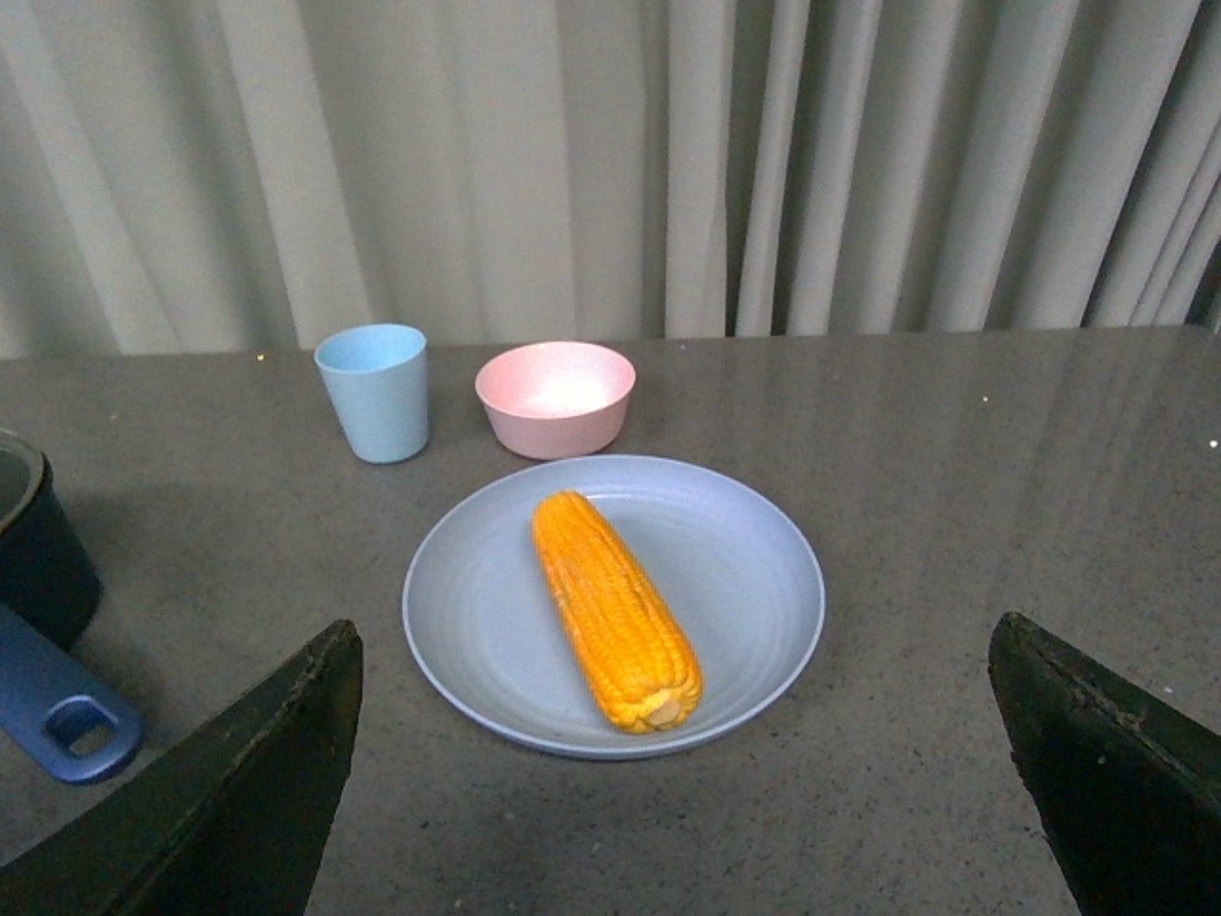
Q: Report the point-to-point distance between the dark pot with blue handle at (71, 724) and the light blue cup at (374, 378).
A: I get 28.5 cm.
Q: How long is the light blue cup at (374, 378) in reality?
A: It measures roughly 10.2 cm.
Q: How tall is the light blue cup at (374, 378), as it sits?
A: It's 8.2 cm tall.
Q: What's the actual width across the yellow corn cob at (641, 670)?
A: Something like 4.9 cm.
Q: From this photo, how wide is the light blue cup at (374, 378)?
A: 6.6 cm
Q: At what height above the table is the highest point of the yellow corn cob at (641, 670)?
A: Its top is 4.8 cm up.
